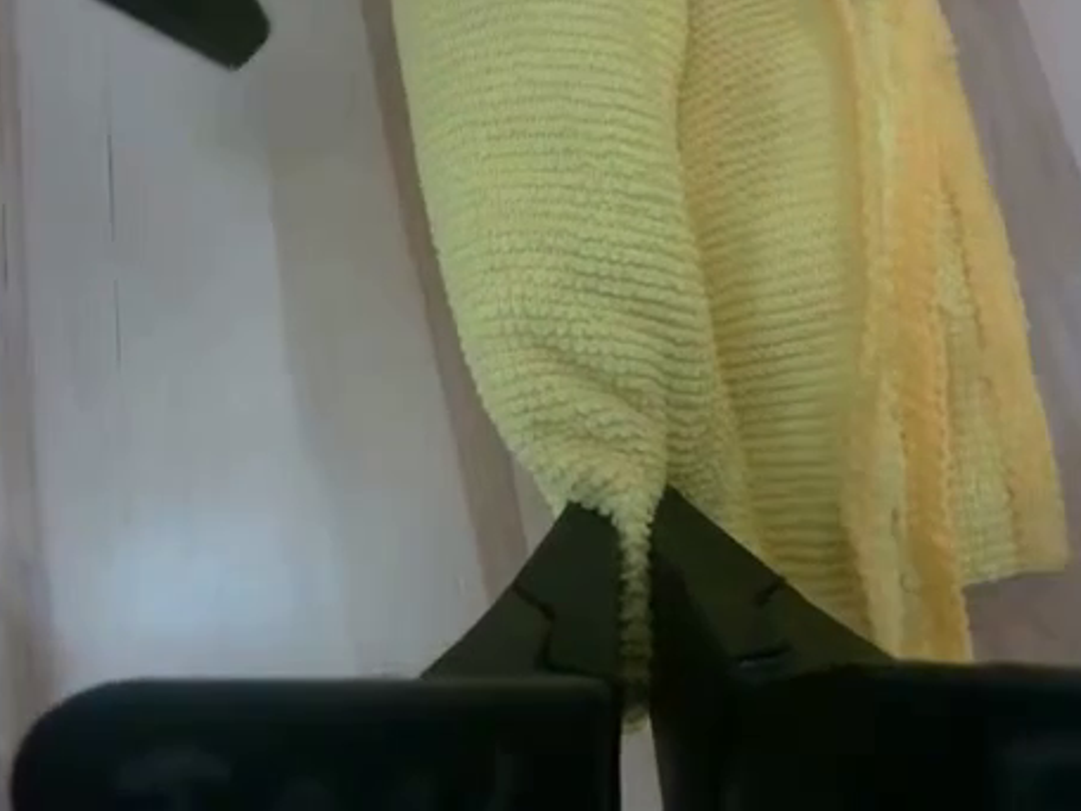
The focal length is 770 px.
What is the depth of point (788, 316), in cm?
10.9
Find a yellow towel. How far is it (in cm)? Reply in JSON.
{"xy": [719, 240], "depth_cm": 11.6}
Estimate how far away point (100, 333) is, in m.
0.172
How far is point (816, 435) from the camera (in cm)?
10.6
